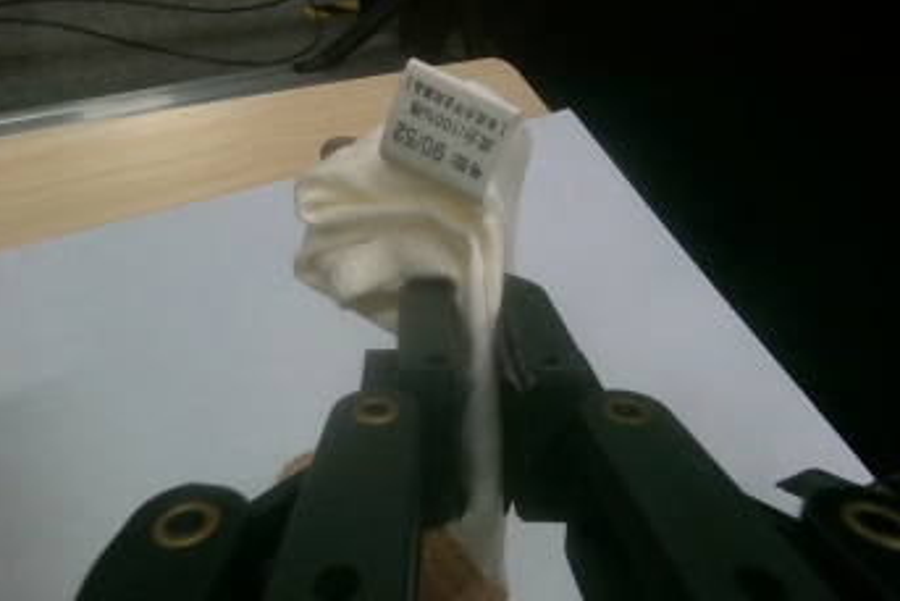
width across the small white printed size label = 2.3 cm
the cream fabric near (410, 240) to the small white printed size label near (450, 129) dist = 2.2 cm
